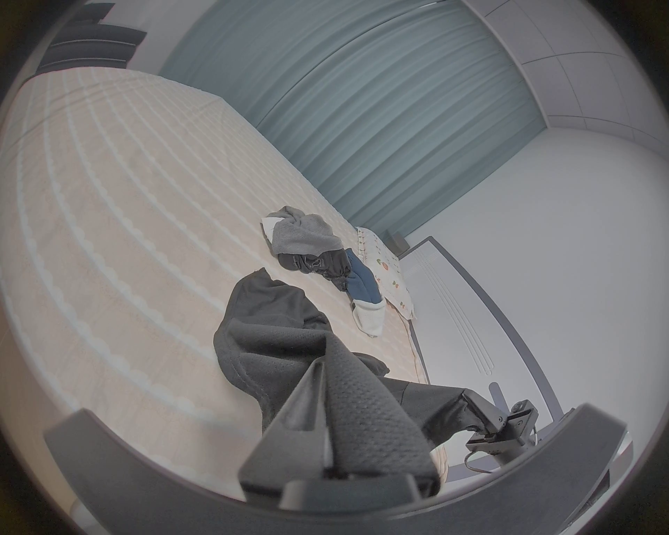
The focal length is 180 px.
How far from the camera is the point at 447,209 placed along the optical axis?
1505 millimetres

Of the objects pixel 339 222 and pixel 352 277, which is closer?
pixel 352 277

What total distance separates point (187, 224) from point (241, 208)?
178 millimetres

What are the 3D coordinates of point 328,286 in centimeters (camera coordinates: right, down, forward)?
(-1.8, 6.2, 56.3)

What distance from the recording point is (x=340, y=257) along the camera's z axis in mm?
551

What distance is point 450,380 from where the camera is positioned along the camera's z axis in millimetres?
590

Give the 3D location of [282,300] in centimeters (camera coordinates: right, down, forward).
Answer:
(-9.4, 6.1, 31.9)

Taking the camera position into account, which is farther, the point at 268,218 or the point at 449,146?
the point at 449,146

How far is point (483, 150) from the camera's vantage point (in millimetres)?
1199

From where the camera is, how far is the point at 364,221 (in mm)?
1702

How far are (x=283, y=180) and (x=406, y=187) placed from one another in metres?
1.171

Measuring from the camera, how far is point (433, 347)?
757 mm

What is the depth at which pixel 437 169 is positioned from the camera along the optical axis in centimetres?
137.1

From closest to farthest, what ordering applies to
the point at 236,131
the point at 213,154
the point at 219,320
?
the point at 219,320, the point at 213,154, the point at 236,131

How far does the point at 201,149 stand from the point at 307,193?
63.6 centimetres

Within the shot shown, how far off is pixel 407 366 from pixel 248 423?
665 mm

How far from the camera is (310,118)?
122.2 cm

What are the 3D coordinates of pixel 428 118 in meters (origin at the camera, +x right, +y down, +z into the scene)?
(0.795, -1.251, 1.137)

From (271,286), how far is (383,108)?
1637mm

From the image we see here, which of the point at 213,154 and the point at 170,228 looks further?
the point at 213,154

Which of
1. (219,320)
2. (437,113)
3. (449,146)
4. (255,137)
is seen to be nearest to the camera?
(219,320)

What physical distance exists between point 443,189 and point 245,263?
5.938 feet

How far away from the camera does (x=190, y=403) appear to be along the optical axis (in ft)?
0.464
